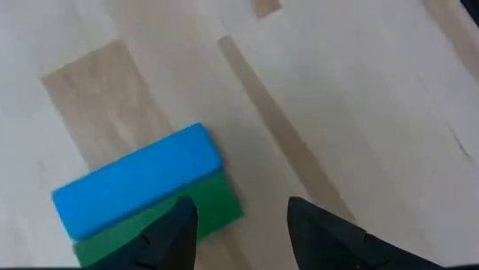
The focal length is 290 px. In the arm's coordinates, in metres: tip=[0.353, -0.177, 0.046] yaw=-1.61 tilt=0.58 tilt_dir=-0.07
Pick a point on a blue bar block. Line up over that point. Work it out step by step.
Blue bar block: at (108, 195)
Going straight down, the gripper lands at: (237, 214)
Gap right in the picture ≈ -0.058 m
Gap up in the picture ≈ 0.009 m
Picture right, in the arm's axes = (cos(yaw), sin(yaw)) = (cos(-1.61), sin(-1.61)) = (-0.039, -0.999)
Picture up, in the arm's axes = (-sin(yaw), cos(yaw)) = (0.999, -0.039)
Move = gap right * picture right + gap up * picture up = -0.058 * (-0.039, -0.999) + 0.009 * (0.999, -0.039) = (0.011, 0.058) m
Target = tip + move = (0.353, -0.177) + (0.011, 0.058) = (0.364, -0.119) m
Distance to move = sqrt(0.011^2 + 0.058^2) = 0.059 m
Lined up before moving (within 0.02 m)? 0.059 >= 0.02, so no
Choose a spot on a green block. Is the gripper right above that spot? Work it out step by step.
Green block: at (209, 191)
Going straight down, the gripper lands at: (237, 214)
Gap right in the picture ≈ -0.013 m
Gap up in the picture ≈ 0.010 m
Picture right, in the arm's axes = (cos(yaw), sin(yaw)) = (cos(-1.61), sin(-1.61)) = (-0.039, -0.999)
Picture up, in the arm's axes = (-sin(yaw), cos(yaw)) = (0.999, -0.039)
Move = gap right * picture right + gap up * picture up = -0.013 * (-0.039, -0.999) + 0.010 * (0.999, -0.039) = (0.010, 0.013) m
Target = tip + move = (0.353, -0.177) + (0.010, 0.013) = (0.363, -0.164) m
Distance to move = sqrt(0.010^2 + 0.013^2) = 0.016 m
Lined up (within 0.02 m)? 0.016 < 0.02, so yes
